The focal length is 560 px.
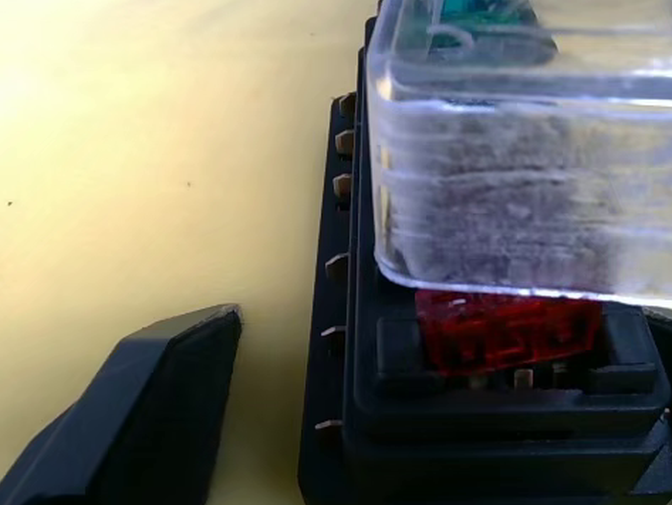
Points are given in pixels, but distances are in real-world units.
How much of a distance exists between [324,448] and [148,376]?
0.03 m

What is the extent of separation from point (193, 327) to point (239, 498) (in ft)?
0.09

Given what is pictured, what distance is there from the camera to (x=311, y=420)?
8.2 centimetres

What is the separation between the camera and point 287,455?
88 mm

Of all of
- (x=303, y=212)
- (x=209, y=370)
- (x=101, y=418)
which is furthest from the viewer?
(x=303, y=212)

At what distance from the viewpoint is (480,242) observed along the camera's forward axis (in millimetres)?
56

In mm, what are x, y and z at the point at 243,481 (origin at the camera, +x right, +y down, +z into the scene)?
(-14, 35, 85)

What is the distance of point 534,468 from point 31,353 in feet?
0.29

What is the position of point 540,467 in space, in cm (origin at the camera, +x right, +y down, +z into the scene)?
(2.6, 2.7, 6.7)

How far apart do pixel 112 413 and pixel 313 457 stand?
0.095 feet

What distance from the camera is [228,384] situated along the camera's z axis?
0.314 feet

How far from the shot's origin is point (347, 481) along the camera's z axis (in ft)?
0.25

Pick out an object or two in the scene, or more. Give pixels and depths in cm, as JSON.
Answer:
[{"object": "small black slotted fuse box", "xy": [496, 423], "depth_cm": 6.4}]

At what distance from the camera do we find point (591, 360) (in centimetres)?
6.5

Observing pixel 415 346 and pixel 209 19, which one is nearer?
pixel 415 346

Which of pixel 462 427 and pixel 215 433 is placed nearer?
pixel 462 427

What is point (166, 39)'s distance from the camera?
17.5 cm

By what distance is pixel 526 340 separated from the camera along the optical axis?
0.216 ft
